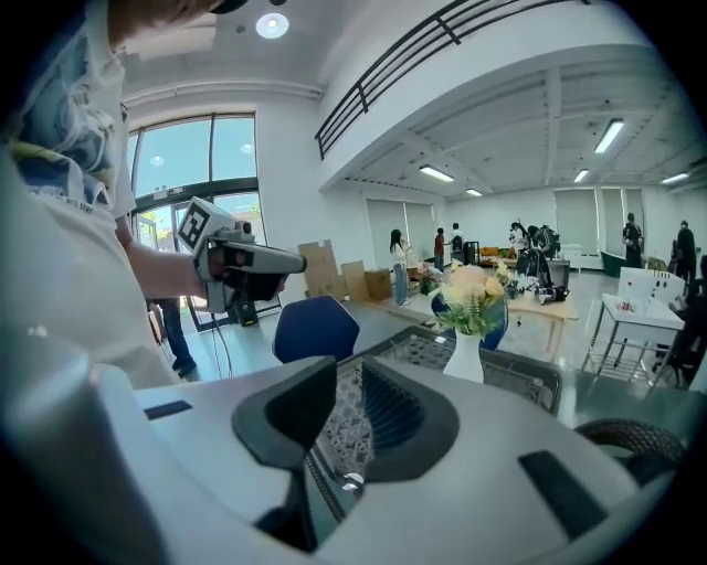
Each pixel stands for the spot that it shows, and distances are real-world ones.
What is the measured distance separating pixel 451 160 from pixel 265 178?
3.75 metres

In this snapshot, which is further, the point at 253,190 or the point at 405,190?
the point at 405,190

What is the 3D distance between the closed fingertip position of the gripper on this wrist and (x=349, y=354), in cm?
90.7

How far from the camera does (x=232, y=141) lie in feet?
7.82

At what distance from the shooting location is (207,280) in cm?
18.0

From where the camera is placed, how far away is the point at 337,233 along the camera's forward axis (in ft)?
11.75

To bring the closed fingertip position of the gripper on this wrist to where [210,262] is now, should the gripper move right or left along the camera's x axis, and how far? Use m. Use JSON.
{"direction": "left", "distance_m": 0.191}

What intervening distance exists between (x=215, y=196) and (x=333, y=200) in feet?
7.90

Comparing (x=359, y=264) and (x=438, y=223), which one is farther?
(x=438, y=223)

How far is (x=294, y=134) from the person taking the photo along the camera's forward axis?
2.83 meters

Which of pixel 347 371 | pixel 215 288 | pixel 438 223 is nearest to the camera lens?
pixel 215 288

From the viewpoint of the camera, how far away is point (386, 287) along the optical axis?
3.89 m

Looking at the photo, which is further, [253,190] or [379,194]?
[379,194]

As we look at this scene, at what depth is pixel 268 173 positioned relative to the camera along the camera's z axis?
274.1 centimetres

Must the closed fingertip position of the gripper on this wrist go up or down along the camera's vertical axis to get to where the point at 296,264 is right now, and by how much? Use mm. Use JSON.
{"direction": "up", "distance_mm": 72}

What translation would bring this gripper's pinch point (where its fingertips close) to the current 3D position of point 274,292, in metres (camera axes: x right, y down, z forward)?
(-0.120, -0.030, 0.148)

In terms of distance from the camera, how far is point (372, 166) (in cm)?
300.0

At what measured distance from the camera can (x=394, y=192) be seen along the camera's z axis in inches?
170.99

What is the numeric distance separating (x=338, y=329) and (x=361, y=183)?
3.93 meters

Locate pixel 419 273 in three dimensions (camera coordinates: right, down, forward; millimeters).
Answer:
(1690, -151, 4098)

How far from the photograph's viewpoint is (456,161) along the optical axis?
2754mm

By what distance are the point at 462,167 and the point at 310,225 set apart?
3.68 meters

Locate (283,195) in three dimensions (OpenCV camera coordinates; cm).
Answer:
(-136.2, -162.7, 292.4)

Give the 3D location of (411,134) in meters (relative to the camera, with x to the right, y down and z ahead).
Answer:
(0.847, -2.108, 1.896)

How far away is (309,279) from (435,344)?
9.145 ft

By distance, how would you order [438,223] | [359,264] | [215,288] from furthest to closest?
[438,223] > [359,264] > [215,288]

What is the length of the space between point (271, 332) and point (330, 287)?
1422mm
